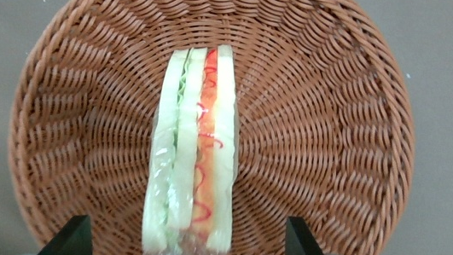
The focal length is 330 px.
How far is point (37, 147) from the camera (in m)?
0.251
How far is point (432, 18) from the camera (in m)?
0.282
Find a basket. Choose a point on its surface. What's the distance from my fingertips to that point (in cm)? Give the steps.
Where the fingertips would meet: pixel (191, 222), depth: about 16.3 cm
Basket: pixel (328, 132), depth: about 28.1 cm
Forward = object depth - fingertip depth = 28.1 - 16.3 = 11.8 cm
Right of the fingertips: about 10.8 cm
Down from the fingertips: about -3.8 cm
Total distance = sqrt(forward^2 + right^2 + down^2) = sqrt(11.8^2 + 10.8^2 + (-3.8)^2) = 16.4 cm
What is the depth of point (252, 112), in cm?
27.6
